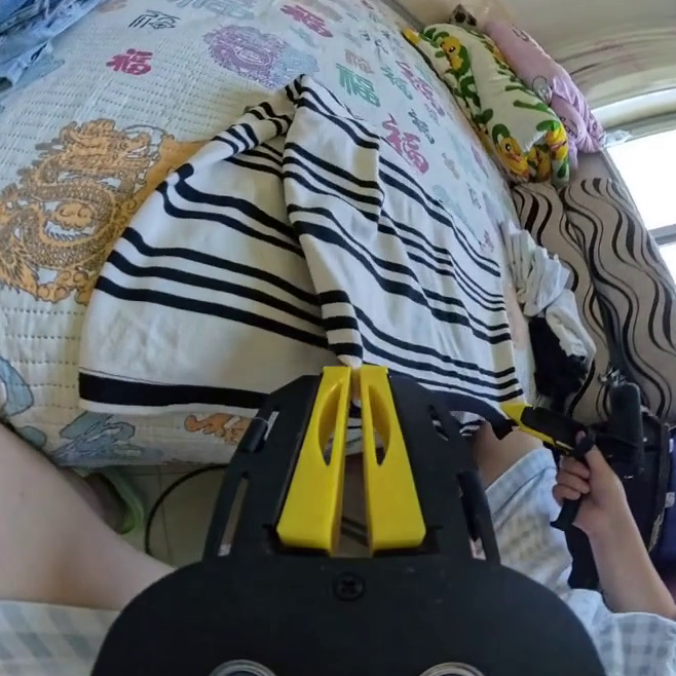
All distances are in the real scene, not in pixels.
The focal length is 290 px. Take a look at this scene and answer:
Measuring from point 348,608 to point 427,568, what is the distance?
0.70 inches

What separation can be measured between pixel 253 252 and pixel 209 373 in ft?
0.344

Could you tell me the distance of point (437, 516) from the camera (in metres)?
0.060

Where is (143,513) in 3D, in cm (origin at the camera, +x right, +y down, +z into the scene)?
(-48.6, 41.3, 53.2)

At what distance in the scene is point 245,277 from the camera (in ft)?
0.717

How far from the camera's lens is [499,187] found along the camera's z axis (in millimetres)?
1068

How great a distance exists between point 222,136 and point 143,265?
5.97 inches

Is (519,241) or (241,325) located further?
(519,241)

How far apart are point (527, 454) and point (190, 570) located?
0.578m

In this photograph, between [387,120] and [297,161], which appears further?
[387,120]

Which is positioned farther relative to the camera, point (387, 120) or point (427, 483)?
point (387, 120)

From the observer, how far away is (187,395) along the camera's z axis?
0.185 m

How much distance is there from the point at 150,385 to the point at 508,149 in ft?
5.292

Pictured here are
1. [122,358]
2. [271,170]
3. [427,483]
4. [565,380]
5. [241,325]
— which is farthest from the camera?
[565,380]

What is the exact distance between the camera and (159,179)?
0.210 metres

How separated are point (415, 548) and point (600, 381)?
1.326m

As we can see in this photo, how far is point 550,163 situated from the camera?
1.131 m

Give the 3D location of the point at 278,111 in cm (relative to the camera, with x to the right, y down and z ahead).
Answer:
(-7.4, -27.4, 28.7)

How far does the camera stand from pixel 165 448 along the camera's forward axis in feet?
0.748

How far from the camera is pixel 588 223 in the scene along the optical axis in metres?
0.988

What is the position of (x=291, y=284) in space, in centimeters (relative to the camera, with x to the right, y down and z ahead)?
(-4.0, -4.6, 24.5)

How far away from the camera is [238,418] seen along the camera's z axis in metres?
0.234

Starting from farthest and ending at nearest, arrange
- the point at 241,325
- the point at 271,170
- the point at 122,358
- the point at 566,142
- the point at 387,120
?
the point at 566,142
the point at 387,120
the point at 271,170
the point at 241,325
the point at 122,358
